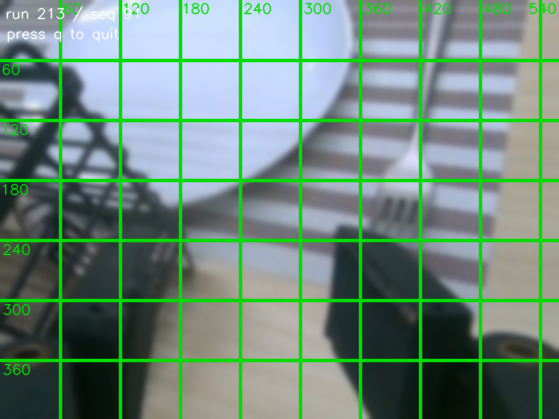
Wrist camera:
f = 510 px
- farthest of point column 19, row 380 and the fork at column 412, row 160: the fork at column 412, row 160
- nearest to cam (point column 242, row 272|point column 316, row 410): point column 316, row 410
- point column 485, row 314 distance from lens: 8.4 in
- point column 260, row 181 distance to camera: 10.4 in
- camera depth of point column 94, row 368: 2.7 in
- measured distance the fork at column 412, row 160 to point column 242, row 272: 3.7 in
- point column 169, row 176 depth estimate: 10.5 in
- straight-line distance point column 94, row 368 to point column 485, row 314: 7.1 in
